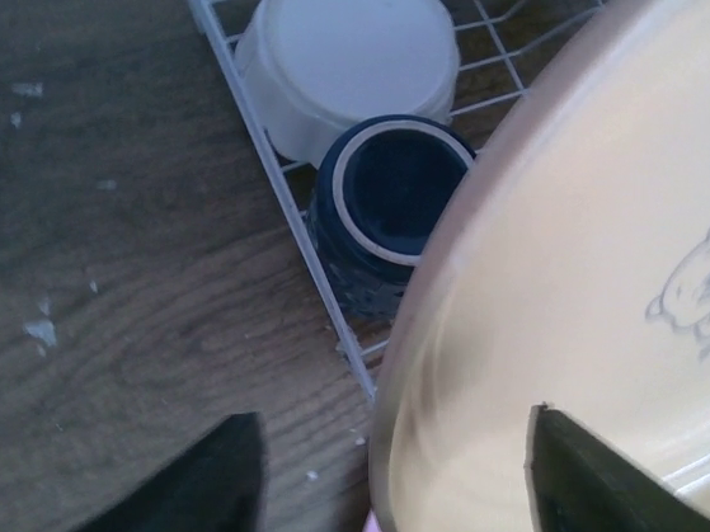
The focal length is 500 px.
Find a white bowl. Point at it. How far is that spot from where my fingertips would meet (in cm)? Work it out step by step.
Where the fingertips would meet: pixel (397, 442), depth ≈ 9.5 cm
White bowl: pixel (347, 43), depth ≈ 27.8 cm
Forward = object depth − fingertip depth = 27.8 − 9.5 = 18.3 cm
Right of the fingertips ≈ -2.7 cm
Down from the fingertips ≈ -15.7 cm
Straight-line distance = √(forward² + right² + down²) = √(18.3² + (-2.7)² + (-15.7)²) = 24.3 cm
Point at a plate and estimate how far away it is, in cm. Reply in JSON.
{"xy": [601, 278], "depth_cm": 11.4}
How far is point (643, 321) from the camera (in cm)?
12.7
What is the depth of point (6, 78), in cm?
28.1
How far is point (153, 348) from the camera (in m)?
0.27
